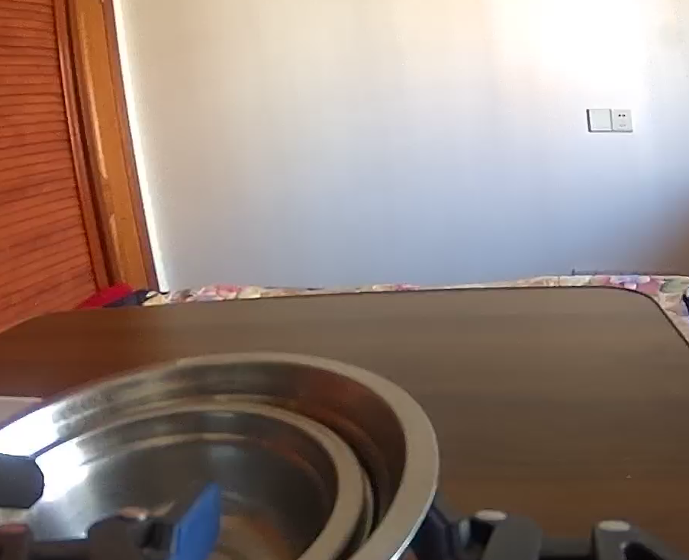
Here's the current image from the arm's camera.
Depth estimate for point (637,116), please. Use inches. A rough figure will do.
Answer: In camera coordinates, point (637,116) has a depth of 72 in.
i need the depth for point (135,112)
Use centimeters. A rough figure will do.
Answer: Along the camera's viewing axis, point (135,112) is 240 cm out.
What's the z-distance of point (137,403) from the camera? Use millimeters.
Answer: From the viewpoint of this photo, point (137,403) is 190 mm away.
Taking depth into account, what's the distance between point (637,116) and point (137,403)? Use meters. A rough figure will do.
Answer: The distance of point (637,116) from point (137,403) is about 2.13 m.
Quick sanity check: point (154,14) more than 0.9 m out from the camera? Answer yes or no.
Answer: yes
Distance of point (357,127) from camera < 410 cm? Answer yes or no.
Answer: yes
